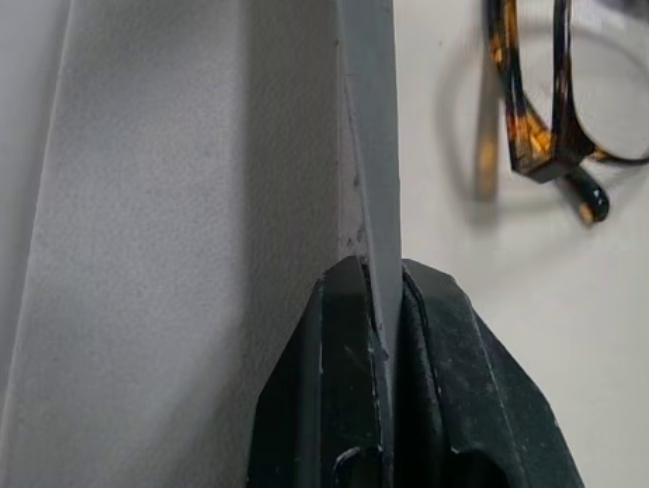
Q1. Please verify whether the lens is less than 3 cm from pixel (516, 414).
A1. no

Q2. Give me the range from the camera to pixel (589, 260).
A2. 12.6 cm

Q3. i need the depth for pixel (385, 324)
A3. 7.3 cm

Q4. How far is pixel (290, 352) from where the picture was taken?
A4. 6.8 cm

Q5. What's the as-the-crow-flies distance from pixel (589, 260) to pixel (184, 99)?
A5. 9.8 cm

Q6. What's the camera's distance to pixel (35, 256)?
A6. 10.9 cm

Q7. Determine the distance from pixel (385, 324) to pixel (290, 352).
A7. 1.3 cm

